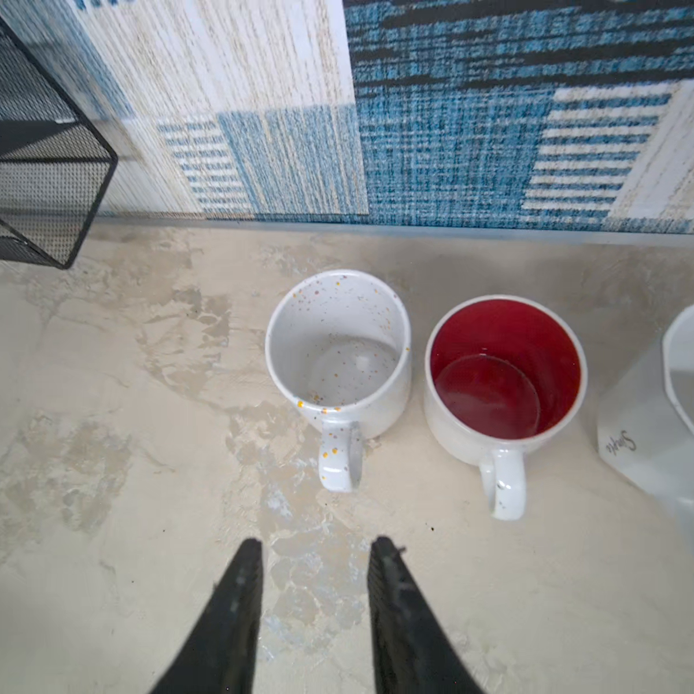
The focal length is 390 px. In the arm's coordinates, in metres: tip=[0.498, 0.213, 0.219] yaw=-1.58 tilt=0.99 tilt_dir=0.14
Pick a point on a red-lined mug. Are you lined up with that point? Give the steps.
Red-lined mug: at (506, 373)
Spot straight below the gripper: (379, 570)
Offset right in the picture ≈ 0.104 m
Offset up in the picture ≈ 0.118 m
Picture right, in the arm's axes = (cos(yaw), sin(yaw)) = (cos(-1.58), sin(-1.58)) = (-0.009, -1.000)
Picture up, in the arm's axes = (-sin(yaw), cos(yaw)) = (1.000, -0.009)
Move = offset right * picture right + offset up * picture up = 0.104 * (-0.009, -1.000) + 0.118 * (1.000, -0.009) = (0.117, -0.105) m
Goal = tip + move = (0.498, 0.213) + (0.117, -0.105) = (0.615, 0.108) m
Length of the move = sqrt(0.117^2 + (-0.105)^2) = 0.157 m
Lined up (within 0.02 m)? 0.157 >= 0.02, so no
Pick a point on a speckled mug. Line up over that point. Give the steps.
Speckled mug: at (338, 349)
Spot straight below the gripper: (379, 570)
Offset right in the picture ≈ -0.020 m
Offset up in the picture ≈ 0.152 m
Picture right, in the arm's axes = (cos(yaw), sin(yaw)) = (cos(-1.58), sin(-1.58)) = (-0.009, -1.000)
Picture up, in the arm's axes = (-sin(yaw), cos(yaw)) = (1.000, -0.009)
Move = offset right * picture right + offset up * picture up = -0.020 * (-0.009, -1.000) + 0.152 * (1.000, -0.009) = (0.152, 0.019) m
Goal = tip + move = (0.498, 0.213) + (0.152, 0.019) = (0.650, 0.232) m
Length of the move = sqrt(0.152^2 + 0.019^2) = 0.153 m
Lined up already (within 0.02 m)? 0.153 >= 0.02, so no
